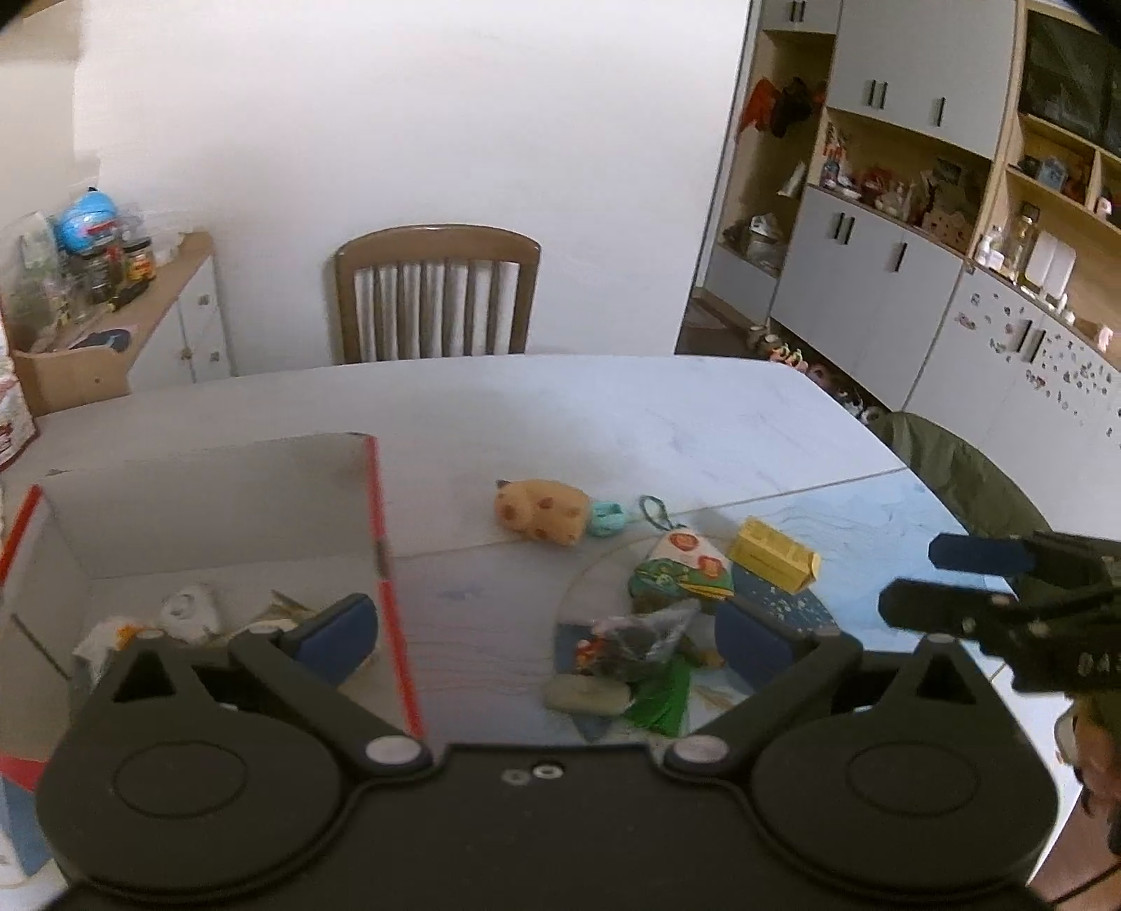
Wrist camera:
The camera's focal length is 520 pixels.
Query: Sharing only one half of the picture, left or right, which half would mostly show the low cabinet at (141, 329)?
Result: Left.
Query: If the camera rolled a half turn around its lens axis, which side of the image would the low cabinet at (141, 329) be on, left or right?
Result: Right.
